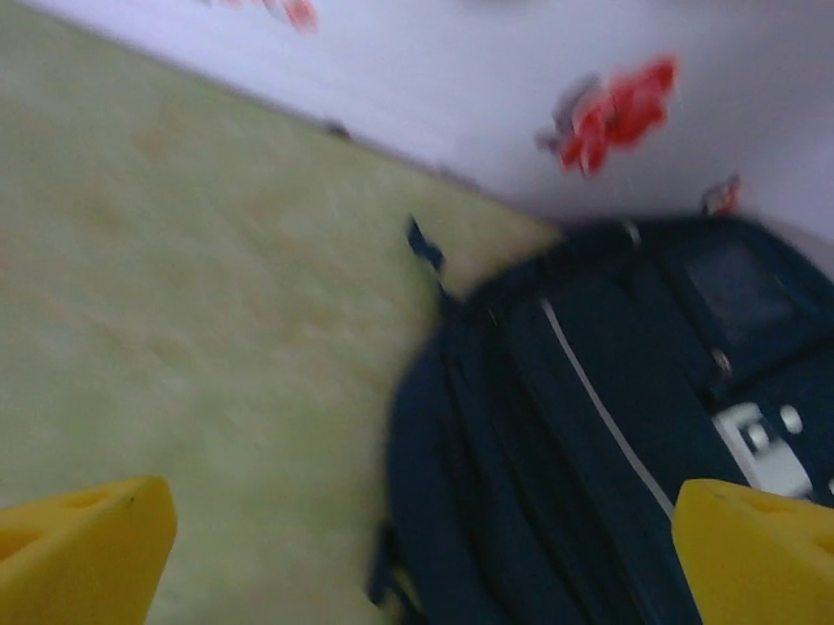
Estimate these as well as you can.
- What is the depth value of the dangling strap near (424,248)?
- 0.391 meters
- How far must the end effector move forward until its tips are level with the backpack near (653,354)?
- 0.250 meters
- what's the side-to-side gap from the fingers to the backpack near (653,354)
- 0.170 meters right
